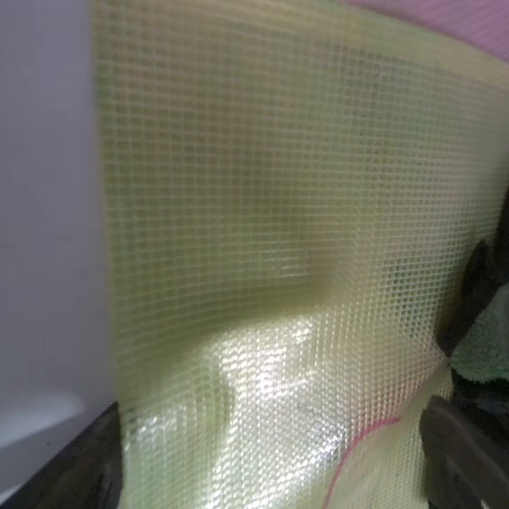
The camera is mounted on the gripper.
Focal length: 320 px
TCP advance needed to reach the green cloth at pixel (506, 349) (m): 0.037
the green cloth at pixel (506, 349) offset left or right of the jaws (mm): right 96
